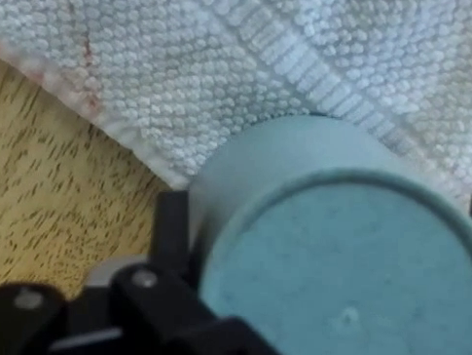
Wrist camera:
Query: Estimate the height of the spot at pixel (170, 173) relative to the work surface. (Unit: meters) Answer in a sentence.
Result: It's 0.000 meters up.
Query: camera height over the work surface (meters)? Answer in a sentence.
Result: The camera is at 0.219 meters.
